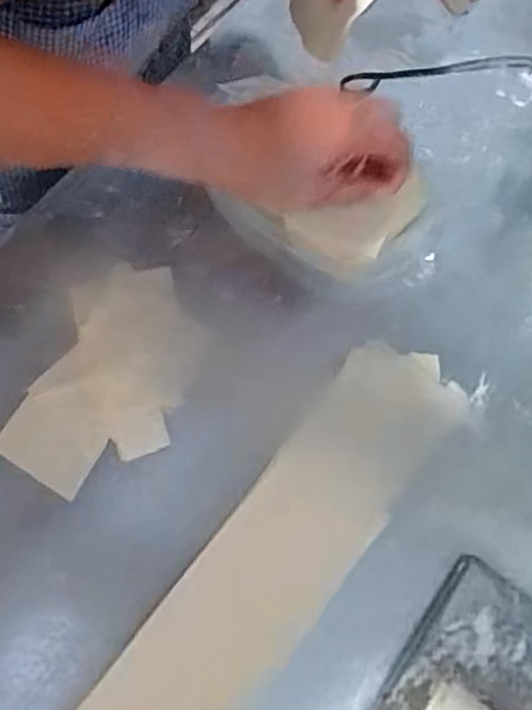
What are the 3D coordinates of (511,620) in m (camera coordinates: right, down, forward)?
(0.152, 0.162, 0.483)

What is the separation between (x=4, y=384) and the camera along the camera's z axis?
52.0 centimetres

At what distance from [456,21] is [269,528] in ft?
1.718

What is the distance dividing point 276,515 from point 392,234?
240 millimetres

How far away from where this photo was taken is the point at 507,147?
61.6cm

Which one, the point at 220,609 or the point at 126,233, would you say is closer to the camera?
the point at 220,609

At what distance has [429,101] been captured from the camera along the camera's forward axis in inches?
24.37

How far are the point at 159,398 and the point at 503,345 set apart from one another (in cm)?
27.2

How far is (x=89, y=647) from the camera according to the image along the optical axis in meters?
0.474

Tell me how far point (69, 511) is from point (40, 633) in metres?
0.078

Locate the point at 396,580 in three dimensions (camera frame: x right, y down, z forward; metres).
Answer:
(0.083, 0.145, 0.492)

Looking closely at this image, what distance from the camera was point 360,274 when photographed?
55.5 centimetres

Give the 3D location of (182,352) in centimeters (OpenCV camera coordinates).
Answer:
(-7.0, -0.6, 53.1)

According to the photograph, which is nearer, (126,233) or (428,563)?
(428,563)

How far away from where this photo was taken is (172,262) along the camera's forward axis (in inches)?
21.82

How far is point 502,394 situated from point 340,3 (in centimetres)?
32.9

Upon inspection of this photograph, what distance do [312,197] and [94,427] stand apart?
0.240 metres

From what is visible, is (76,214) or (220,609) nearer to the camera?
(220,609)

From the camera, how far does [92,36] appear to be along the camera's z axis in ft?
1.561

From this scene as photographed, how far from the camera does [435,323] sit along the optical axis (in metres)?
0.551

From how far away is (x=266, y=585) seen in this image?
496 mm
